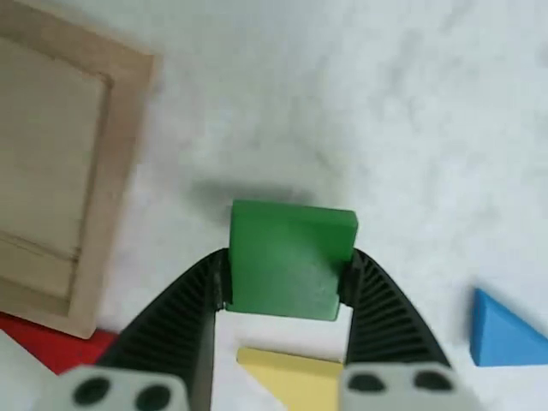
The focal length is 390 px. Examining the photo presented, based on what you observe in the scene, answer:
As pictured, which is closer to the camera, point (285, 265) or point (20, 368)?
point (285, 265)

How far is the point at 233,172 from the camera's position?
0.124 m

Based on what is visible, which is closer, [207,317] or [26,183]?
[207,317]

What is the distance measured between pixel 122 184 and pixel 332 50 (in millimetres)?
74

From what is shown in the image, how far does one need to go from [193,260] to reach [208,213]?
23 millimetres

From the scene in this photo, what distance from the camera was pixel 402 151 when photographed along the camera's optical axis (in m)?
0.117

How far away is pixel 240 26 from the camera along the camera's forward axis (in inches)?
4.00

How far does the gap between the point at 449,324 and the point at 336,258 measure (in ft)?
0.228

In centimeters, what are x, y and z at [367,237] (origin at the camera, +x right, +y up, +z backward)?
(3.0, -1.1, -13.4)

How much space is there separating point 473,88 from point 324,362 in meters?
0.123

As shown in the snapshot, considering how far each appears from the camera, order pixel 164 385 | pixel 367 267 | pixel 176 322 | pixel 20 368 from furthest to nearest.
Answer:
pixel 20 368 → pixel 367 267 → pixel 176 322 → pixel 164 385

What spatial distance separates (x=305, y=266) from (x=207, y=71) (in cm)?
6.3

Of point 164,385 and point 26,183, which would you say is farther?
point 26,183

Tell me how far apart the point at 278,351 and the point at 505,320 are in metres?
0.090

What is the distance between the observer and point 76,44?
99 mm

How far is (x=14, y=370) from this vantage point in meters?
0.190

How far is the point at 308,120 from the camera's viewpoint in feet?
0.373

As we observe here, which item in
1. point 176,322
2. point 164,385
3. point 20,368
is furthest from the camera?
point 20,368

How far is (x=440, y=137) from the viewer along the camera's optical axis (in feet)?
0.373

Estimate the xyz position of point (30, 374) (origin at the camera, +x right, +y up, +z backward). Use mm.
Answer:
(-125, -84, -191)

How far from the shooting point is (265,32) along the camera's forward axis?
10.2cm

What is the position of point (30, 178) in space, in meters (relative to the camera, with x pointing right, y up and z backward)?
(-0.083, 0.009, -0.129)

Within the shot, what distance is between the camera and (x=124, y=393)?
0.228 feet
